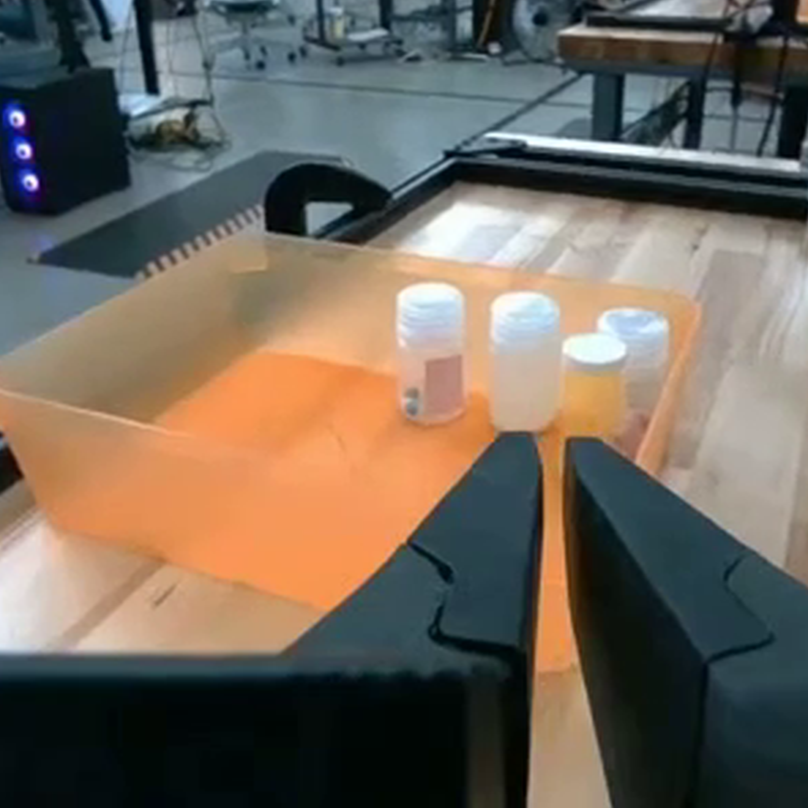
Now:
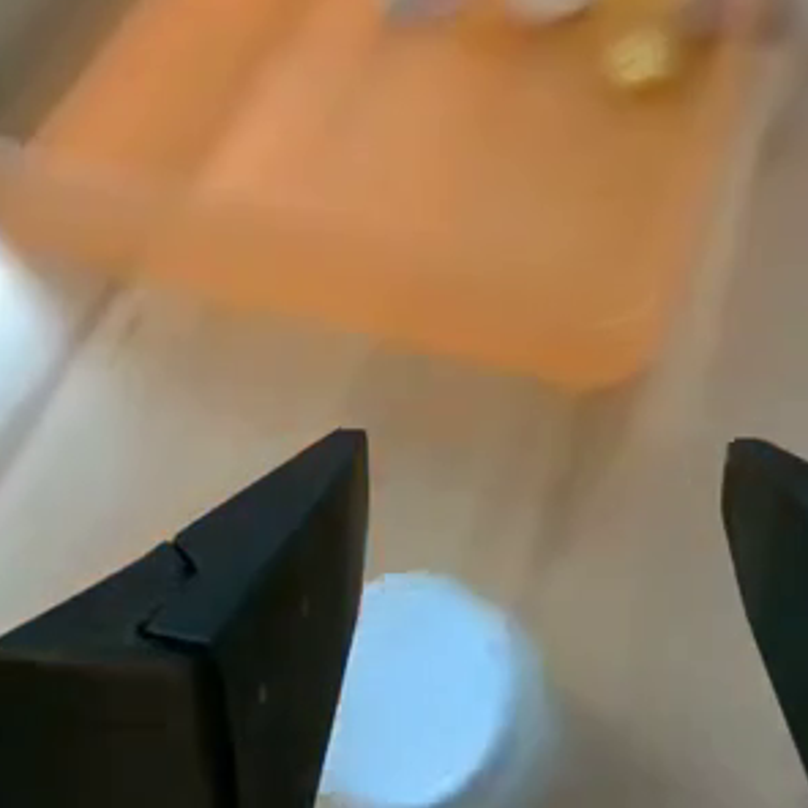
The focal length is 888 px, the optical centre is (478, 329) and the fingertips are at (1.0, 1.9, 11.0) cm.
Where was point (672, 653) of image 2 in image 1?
out of view
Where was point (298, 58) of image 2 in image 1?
[333, 428]
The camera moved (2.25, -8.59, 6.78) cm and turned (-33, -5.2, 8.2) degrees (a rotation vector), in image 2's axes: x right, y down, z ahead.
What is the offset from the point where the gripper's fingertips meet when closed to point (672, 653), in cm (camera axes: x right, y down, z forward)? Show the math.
Match in image 1: out of view, so can't triangulate
Depth ≈ 20.4 cm
Right of the camera = (x - centre x) * depth / focal length = (672 - 478) * 20.4 / 888 = 4.5 cm
Down from the camera = (y - centre y) * depth / focal length = (653 - 329) * 20.4 / 888 = 7.4 cm
From the fingertips = (right, down, depth) - fingertips = (4.5, 7.4, 20.4) - (1.0, 1.9, 11.0) = (3.5, 5.5, 9.4) cm
Between the fingers? no
